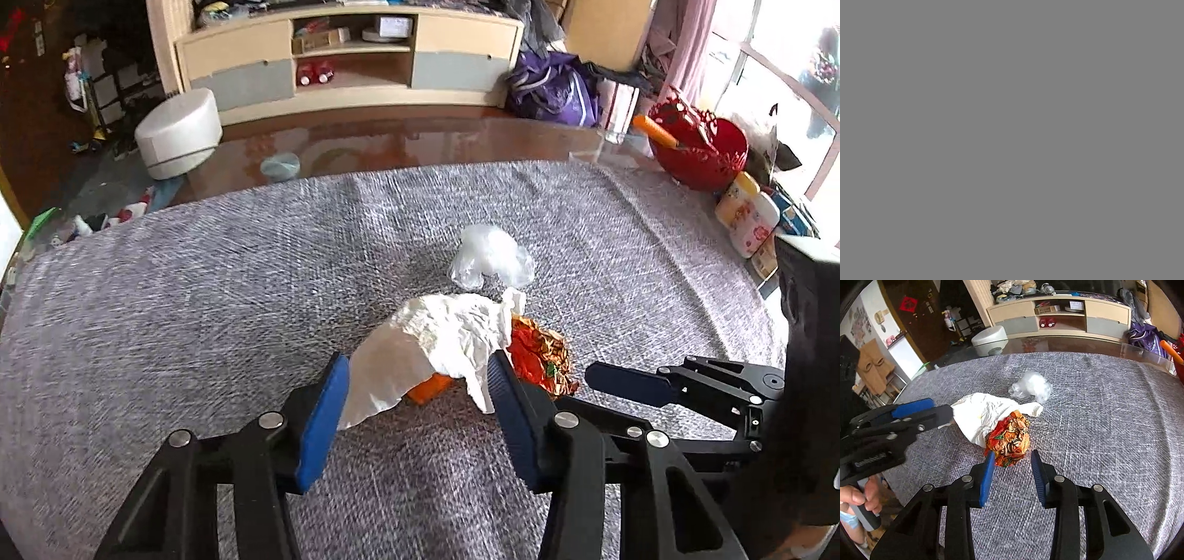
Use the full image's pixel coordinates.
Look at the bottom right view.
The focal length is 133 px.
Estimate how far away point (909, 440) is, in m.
0.077
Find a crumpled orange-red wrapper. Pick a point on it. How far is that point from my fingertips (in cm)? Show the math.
Where the fingertips would meet: at (1012, 458), depth: about 12.9 cm
Crumpled orange-red wrapper: at (1009, 439), depth: about 13.0 cm
Ahead = object depth - fingertip depth = 13.0 - 12.9 = 0.1 cm
Right of the fingertips: about -0.3 cm
Down from the fingertips: about -1.9 cm
Total distance = sqrt(ahead^2 + right^2 + down^2) = sqrt(0.1^2 + (-0.3)^2 + (-1.9)^2) = 1.9 cm
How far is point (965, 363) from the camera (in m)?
0.349
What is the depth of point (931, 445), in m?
0.204
